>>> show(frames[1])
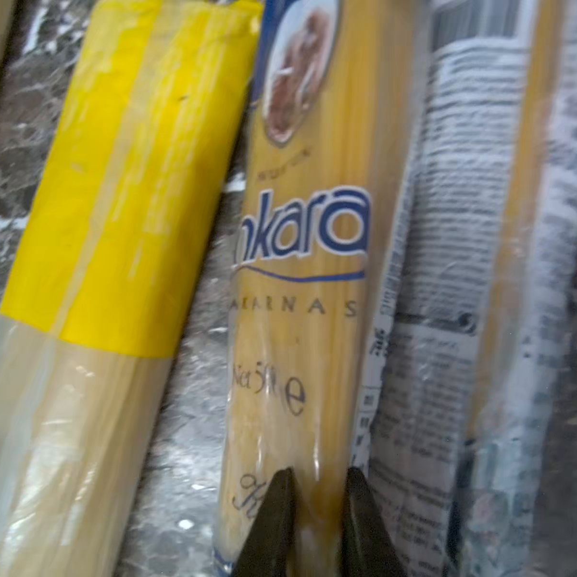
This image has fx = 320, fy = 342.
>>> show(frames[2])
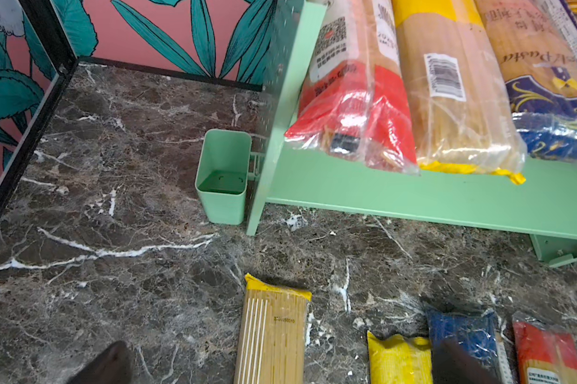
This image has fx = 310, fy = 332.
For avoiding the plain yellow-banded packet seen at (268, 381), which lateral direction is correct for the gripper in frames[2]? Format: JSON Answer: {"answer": "right"}
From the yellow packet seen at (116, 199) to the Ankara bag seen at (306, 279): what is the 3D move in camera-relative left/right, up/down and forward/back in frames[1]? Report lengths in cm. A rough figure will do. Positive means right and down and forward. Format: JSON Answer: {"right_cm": 8, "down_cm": 3, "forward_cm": -4}
